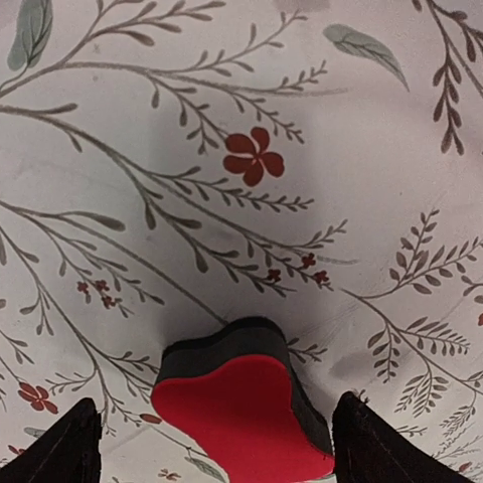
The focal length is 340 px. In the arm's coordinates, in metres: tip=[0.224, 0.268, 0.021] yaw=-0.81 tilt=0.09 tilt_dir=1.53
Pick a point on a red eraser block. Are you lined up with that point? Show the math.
Red eraser block: pixel (226, 387)
Going straight down, the gripper lands at: (216, 415)
Offset right in the picture ~ 0.004 m
Offset up in the picture ~ 0.017 m
Picture right, in the arm's axes = (cos(yaw), sin(yaw)) = (cos(-0.81), sin(-0.81)) = (0.689, -0.724)
Picture up, in the arm's axes = (-sin(yaw), cos(yaw)) = (0.724, 0.689)
Move = offset right * picture right + offset up * picture up = 0.004 * (0.689, -0.724) + 0.017 * (0.724, 0.689) = (0.015, 0.009) m
Goal = tip + move = (0.224, 0.268) + (0.015, 0.009) = (0.239, 0.277) m
Length of the move = sqrt(0.015**2 + 0.009**2) = 0.017 m
Lined up (within 0.02 m)? 0.017 < 0.02, so yes
